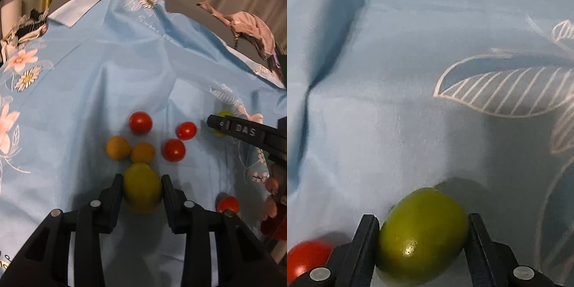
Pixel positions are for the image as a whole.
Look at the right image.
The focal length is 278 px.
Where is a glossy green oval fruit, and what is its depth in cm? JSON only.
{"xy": [421, 238], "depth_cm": 9.5}
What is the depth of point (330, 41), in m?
0.175
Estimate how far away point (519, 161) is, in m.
0.132
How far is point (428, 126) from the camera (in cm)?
13.8
